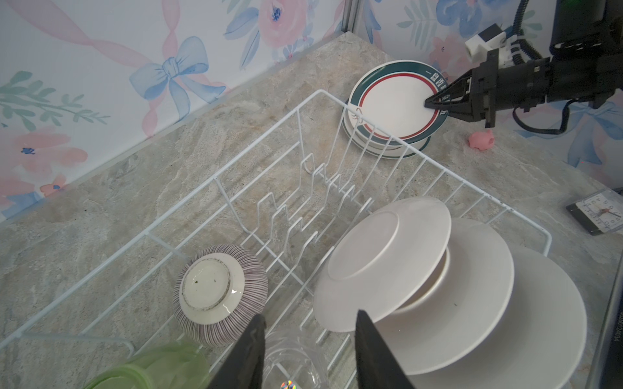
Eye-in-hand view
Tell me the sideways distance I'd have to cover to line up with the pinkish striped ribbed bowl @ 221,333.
0.089 meters left
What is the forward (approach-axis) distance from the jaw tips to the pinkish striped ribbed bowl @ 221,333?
0.089 meters
